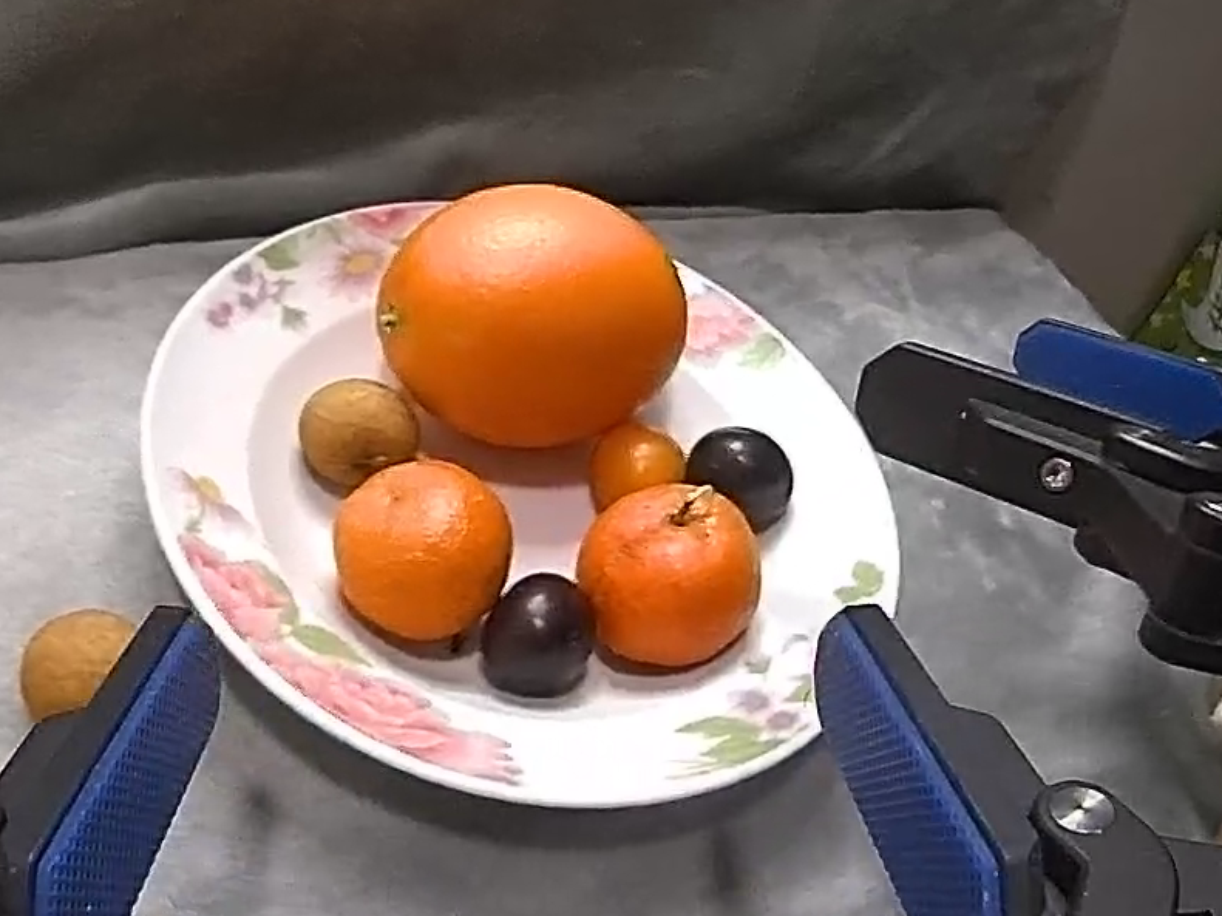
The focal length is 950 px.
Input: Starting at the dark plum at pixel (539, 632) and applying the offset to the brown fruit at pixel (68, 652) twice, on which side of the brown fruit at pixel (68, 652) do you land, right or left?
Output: left
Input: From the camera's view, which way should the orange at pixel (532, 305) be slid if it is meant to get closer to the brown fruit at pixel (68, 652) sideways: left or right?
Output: left
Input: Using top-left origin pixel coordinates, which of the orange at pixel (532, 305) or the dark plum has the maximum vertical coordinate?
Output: the dark plum
